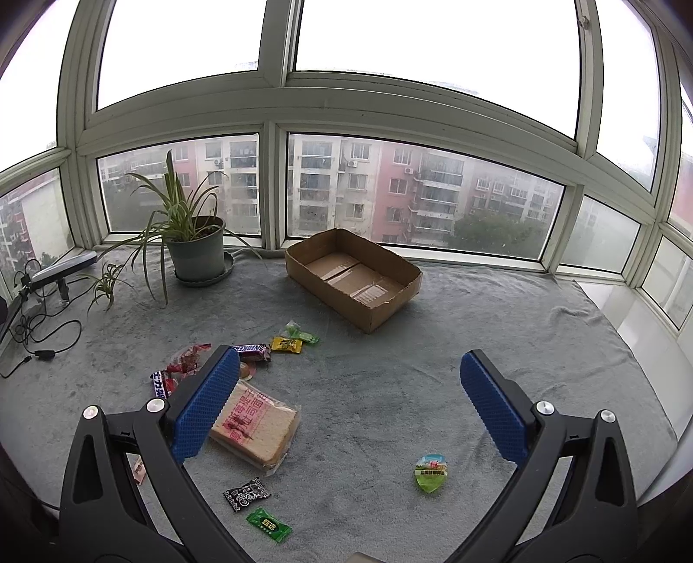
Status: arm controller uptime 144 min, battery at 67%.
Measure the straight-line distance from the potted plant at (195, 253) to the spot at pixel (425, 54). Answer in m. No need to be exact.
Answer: I'd say 0.70m.
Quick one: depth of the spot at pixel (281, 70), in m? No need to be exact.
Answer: The depth is 0.44m.
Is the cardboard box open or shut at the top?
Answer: Open
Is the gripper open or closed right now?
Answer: Open
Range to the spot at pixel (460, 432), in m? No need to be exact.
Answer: Somewhere near 0.30m.
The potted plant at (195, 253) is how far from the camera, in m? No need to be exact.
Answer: Close to 0.49m.
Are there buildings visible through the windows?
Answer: Yes, there are
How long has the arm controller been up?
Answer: The arm controller has been up for 144 minutes.
